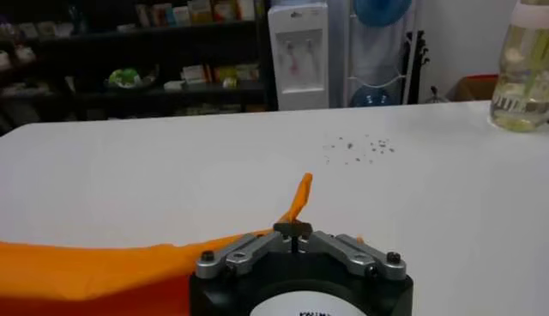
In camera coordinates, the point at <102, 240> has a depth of 38 cm.
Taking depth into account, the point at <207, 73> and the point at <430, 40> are 143 cm apart.
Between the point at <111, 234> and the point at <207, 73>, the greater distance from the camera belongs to the point at <207, 73>.
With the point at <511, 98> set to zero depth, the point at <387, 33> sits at 125 cm.
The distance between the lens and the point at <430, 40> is 170 cm.
